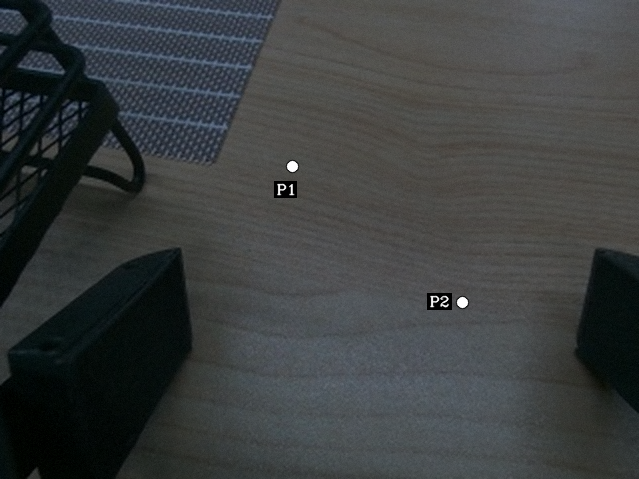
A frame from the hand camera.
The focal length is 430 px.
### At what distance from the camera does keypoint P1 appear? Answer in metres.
0.124

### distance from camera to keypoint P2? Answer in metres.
0.103

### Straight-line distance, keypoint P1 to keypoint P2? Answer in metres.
0.059

